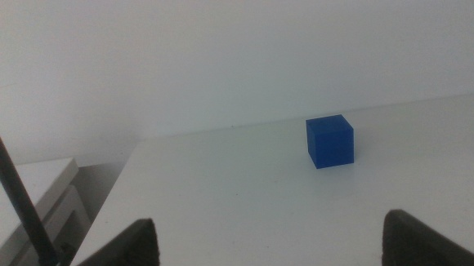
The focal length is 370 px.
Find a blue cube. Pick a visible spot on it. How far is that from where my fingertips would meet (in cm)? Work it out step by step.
Where the fingertips would meet: at (277, 237), depth: about 11.9 cm
Blue cube: at (332, 140), depth: about 47.2 cm
Ahead = object depth - fingertip depth = 47.2 - 11.9 = 35.3 cm
Right of the fingertips: about 8.1 cm
Down from the fingertips: about -3.9 cm
Straight-line distance = sqrt(ahead^2 + right^2 + down^2) = sqrt(35.3^2 + 8.1^2 + (-3.9)^2) = 36.4 cm
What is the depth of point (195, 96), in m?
0.632
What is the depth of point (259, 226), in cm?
40.7
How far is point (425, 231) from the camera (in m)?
0.099
